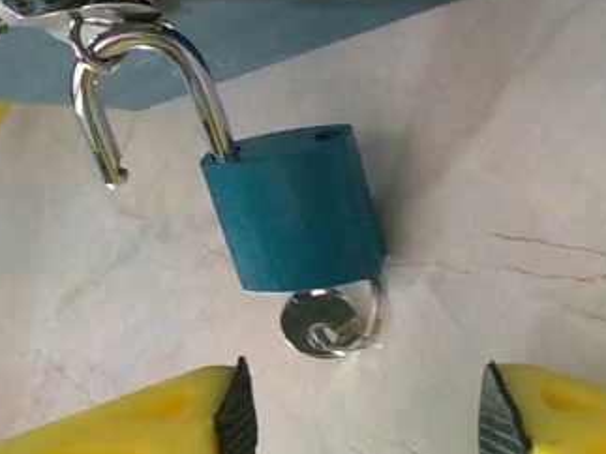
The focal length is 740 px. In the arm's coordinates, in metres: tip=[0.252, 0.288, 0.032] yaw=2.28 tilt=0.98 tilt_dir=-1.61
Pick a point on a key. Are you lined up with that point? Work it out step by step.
Key: pixel (327, 325)
Where the gripper would land if lowered vertically: (477, 378)
Error right in the image: about -0.029 m
Error up in the image: about 0.005 m
Image right, in the arm's axes = (cos(yaw), sin(yaw)) = (cos(2.28), sin(2.28)) = (-0.651, 0.759)
Image up, in the arm's axes = (-sin(yaw), cos(yaw)) = (-0.759, -0.651)
Move = error right * image right + error up * image up = -0.029 * (-0.651, 0.759) + 0.005 * (-0.759, -0.651) = (0.015, -0.025) m
Target = tip + move = (0.252, 0.288) + (0.015, -0.025) = (0.267, 0.263) m
Distance to move = sqrt(0.015^2 + (-0.025)^2) = 0.029 m
Lined up (within 0.02 m)? 0.029 >= 0.02, so no
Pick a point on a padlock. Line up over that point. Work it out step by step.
Padlock: pixel (295, 212)
Where the gripper would land if lowered vertically: (477, 378)
Error right in the image: about -0.019 m
Error up in the image: about 0.024 m
Image right, in the arm's axes = (cos(yaw), sin(yaw)) = (cos(2.28), sin(2.28)) = (-0.651, 0.759)
Image up, in the arm's axes = (-sin(yaw), cos(yaw)) = (-0.759, -0.651)
Move = error right * image right + error up * image up = -0.019 * (-0.651, 0.759) + 0.024 * (-0.759, -0.651) = (-0.006, -0.030) m
Target = tip + move = (0.252, 0.288) + (-0.006, -0.030) = (0.246, 0.258) m
Distance to move = sqrt((-0.006)^2 + (-0.030)^2) = 0.031 m
Already lined up (within 0.02 m)? 0.031 >= 0.02, so no
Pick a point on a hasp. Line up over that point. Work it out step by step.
Hasp: pixel (23, 10)
Where the gripper would land if lowered vertically: (477, 378)
Error right in the image: about -0.029 m
Error up in the image: about 0.052 m
Image right, in the arm's axes = (cos(yaw), sin(yaw)) = (cos(2.28), sin(2.28)) = (-0.651, 0.759)
Image up, in the arm's axes = (-sin(yaw), cos(yaw)) = (-0.759, -0.651)
Move = error right * image right + error up * image up = -0.029 * (-0.651, 0.759) + 0.052 * (-0.759, -0.651) = (-0.021, -0.056) m
Target = tip + move = (0.252, 0.288) + (-0.021, -0.056) = (0.231, 0.232) m
Distance to move = sqrt((-0.021)^2 + (-0.056)^2) = 0.060 m
Already lined up (within 0.02 m)? 0.060 >= 0.02, so no
